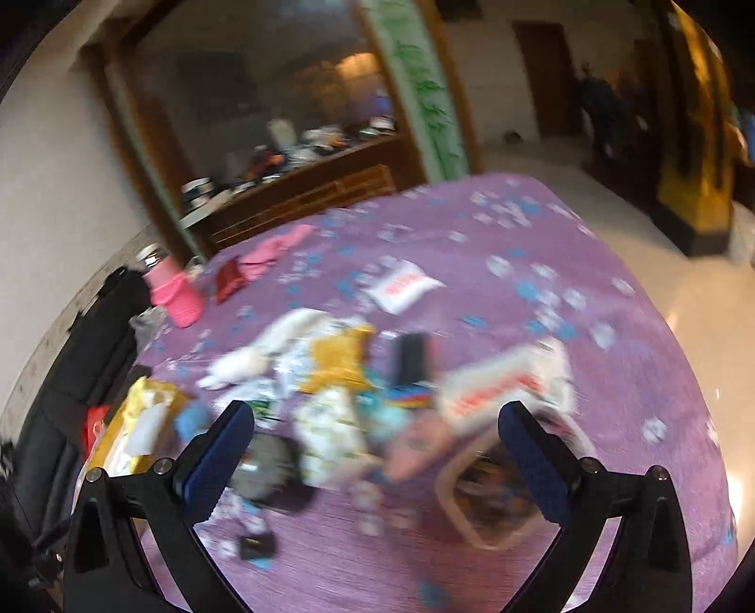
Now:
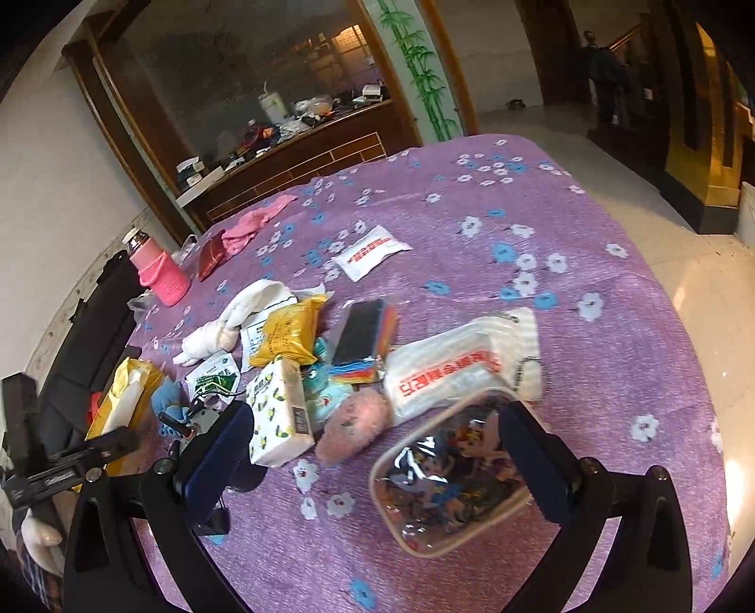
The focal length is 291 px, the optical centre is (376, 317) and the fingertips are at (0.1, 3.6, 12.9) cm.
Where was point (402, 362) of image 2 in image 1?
[454, 387]
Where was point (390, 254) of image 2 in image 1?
[426, 290]
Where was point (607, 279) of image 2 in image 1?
[617, 312]
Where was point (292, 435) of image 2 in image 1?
[360, 456]
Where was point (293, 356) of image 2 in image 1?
[350, 384]
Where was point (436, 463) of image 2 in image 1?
[497, 469]
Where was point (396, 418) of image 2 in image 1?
[454, 435]
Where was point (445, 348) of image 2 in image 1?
[492, 374]
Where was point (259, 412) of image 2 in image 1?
[316, 435]
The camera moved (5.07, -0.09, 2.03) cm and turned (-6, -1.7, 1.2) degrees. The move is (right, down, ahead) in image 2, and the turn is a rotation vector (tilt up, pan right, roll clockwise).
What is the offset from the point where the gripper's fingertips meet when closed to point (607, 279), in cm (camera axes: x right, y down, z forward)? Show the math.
Same point in image 1: (617, 312)
Lens distortion: too large to triangulate
Depth by eye ≈ 18.3 cm
Right of the camera ≈ 19.1 cm
Down from the camera ≈ -3.1 cm
Offset = (right, down, depth) - fingertips = (19.1, -3.1, 18.3) - (0.1, 3.6, 12.9) = (19.0, -6.7, 5.4) cm
If I closed now, would that point be between the fingertips? no
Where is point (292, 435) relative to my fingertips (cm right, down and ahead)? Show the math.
Same point in image 1: (360, 456)
Lens distortion: too large to triangulate
Depth by eye ≈ 16.8 cm
Right of the camera ≈ -5.4 cm
Down from the camera ≈ 7.5 cm
Offset = (right, down, depth) - fingertips = (-5.4, 7.5, 16.8) - (0.1, 3.6, 12.9) = (-5.5, 3.9, 3.9) cm
If I closed now, would that point be between the fingertips? no
